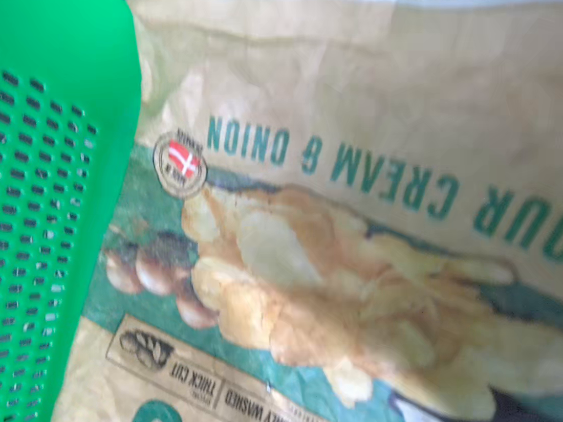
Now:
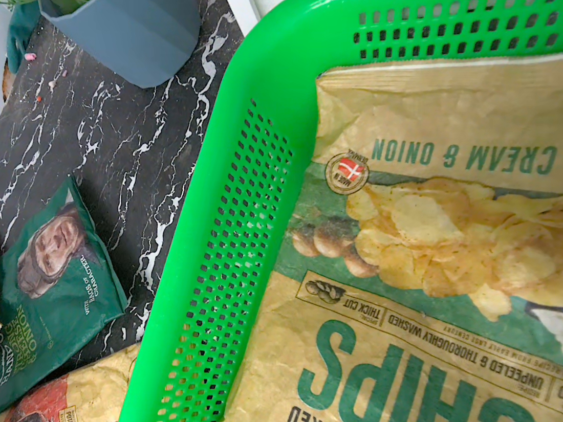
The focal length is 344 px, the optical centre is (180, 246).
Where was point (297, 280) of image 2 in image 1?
[109, 330]
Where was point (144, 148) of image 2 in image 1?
out of view
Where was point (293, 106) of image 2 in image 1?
[85, 47]
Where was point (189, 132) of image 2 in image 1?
out of view
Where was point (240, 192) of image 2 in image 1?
out of view
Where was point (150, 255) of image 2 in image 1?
out of view
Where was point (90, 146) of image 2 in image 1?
out of view
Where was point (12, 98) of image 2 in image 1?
out of view
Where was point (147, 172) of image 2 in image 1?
out of view
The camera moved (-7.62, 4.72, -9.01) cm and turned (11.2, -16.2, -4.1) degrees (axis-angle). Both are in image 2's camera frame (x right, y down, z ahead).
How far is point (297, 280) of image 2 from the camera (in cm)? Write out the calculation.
Match in image 1: (109, 330)
Lens distortion: small
With the camera's turn undone = (109, 330) rotated by (-11.2, 16.2, 4.1) degrees = (197, 401)
Parallax in y = 401 - 280 = 121 px
Pixels from centre = 401 - 246 = 155 px
Depth = (focal length * move down - pixels from centre * move ahead) / parallax = (344 * 4.72 - 155 * (-9.01)) / 121 = (1623.68 - (-1396.55)) / 121 = 3020.23 / 121 = 25.0 cm
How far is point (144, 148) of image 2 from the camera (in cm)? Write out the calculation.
Match in image 1: out of view, so can't triangulate
Depth by eye: about 39.2 cm
